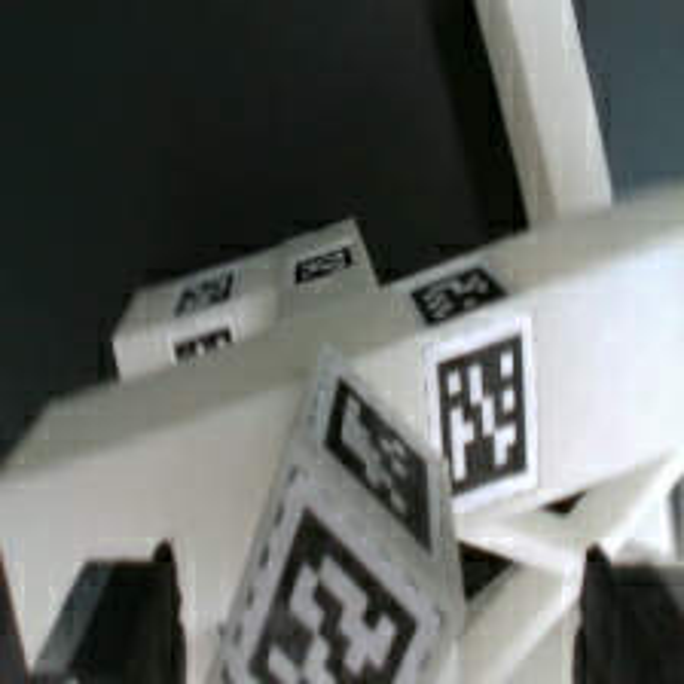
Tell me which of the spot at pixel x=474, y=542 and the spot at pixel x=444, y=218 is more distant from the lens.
The spot at pixel x=444, y=218.
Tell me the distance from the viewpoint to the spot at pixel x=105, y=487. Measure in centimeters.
10.6 cm.
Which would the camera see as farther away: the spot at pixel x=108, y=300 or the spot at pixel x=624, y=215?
The spot at pixel x=108, y=300.
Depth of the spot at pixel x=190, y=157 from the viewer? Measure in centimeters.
19.2 cm.
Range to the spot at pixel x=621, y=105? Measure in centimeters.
20.4 cm.
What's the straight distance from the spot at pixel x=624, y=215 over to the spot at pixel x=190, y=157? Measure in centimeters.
15.1 cm.
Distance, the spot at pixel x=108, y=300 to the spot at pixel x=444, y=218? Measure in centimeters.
14.0 cm.
